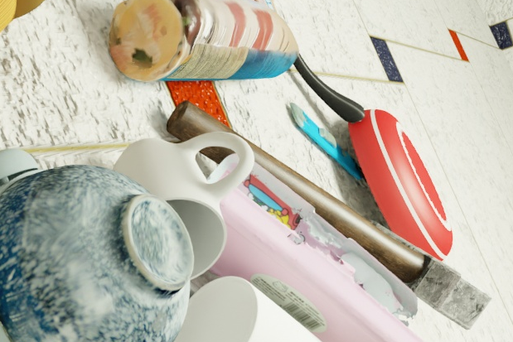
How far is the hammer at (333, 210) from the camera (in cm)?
68.9
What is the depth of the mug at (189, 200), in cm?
50.1
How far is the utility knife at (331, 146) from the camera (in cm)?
88.2
